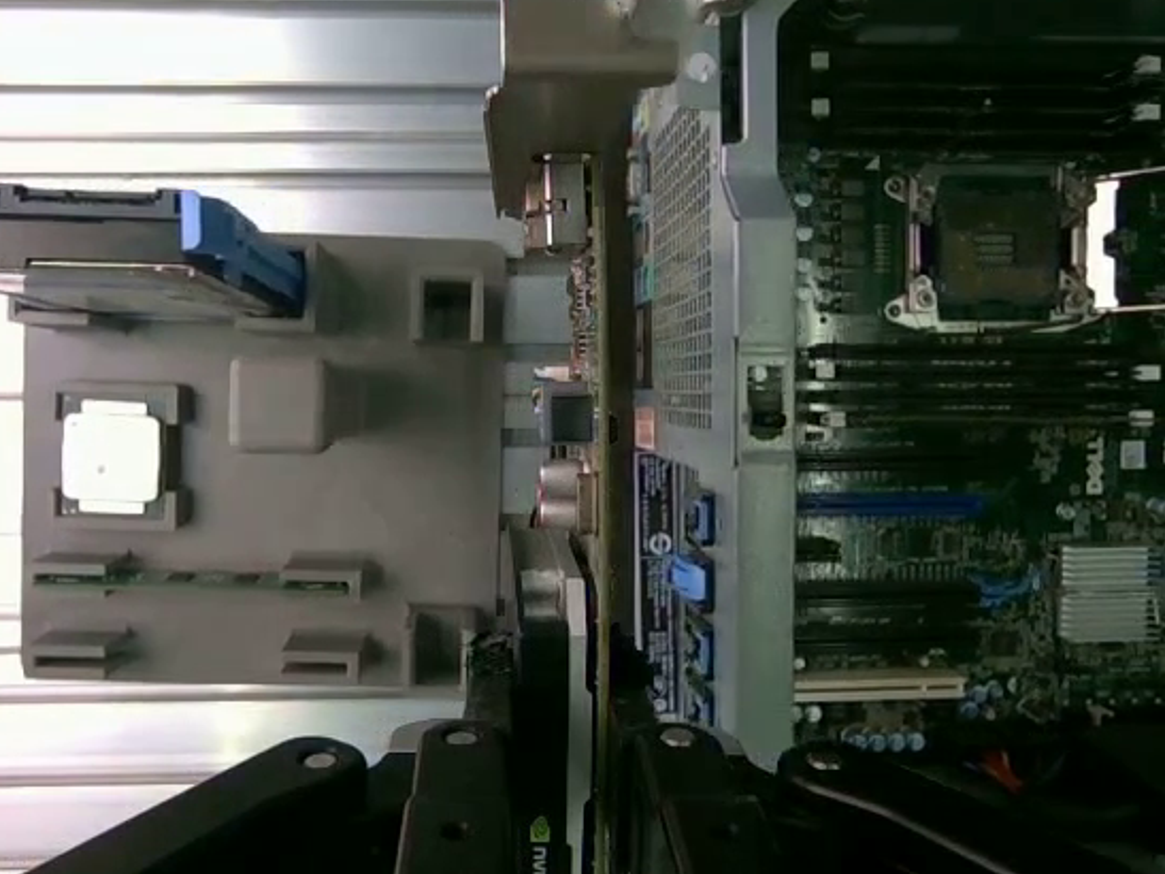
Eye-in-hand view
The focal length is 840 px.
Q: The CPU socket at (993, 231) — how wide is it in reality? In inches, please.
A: roughly 3.3 in
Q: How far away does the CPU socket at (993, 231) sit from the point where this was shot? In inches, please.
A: It's 14.9 in away.
